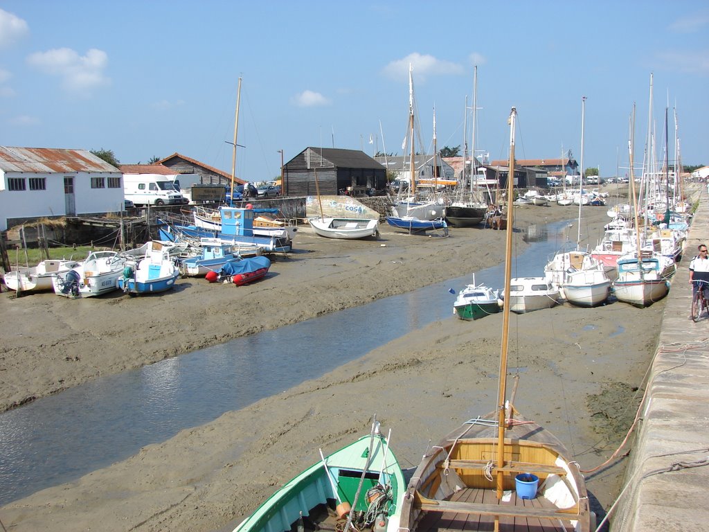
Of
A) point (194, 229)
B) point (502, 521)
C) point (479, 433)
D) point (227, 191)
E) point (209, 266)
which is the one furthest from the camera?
point (227, 191)

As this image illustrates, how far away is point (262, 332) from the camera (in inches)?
924

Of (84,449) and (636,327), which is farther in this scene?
(636,327)

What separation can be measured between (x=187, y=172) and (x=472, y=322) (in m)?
44.5

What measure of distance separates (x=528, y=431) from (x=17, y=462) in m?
10.3

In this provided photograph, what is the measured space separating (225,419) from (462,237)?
3817 cm

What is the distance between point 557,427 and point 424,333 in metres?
9.65

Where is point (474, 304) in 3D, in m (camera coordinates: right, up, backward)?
(4.47, -1.43, -23.38)

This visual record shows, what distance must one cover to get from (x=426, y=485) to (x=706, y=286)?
39.8ft

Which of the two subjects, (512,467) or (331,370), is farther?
(331,370)

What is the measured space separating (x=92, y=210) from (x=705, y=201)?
6787 cm

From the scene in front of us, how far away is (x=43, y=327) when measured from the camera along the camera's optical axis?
70.1ft

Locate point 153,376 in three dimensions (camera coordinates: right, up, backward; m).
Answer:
(-5.88, -3.23, -18.36)

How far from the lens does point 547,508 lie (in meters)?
8.32

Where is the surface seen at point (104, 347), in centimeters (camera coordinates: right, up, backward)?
(-802, -261, -2019)

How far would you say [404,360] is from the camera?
18.8 metres

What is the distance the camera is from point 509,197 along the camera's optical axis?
8.83 m

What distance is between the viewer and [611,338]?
19.7 metres

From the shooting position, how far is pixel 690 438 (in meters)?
9.76

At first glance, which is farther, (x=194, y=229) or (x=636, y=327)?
(x=194, y=229)

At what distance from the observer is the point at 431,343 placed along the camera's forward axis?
2056 centimetres

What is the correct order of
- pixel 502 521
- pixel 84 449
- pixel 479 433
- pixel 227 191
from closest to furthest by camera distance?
pixel 502 521, pixel 479 433, pixel 84 449, pixel 227 191

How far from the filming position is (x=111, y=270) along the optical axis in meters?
25.7
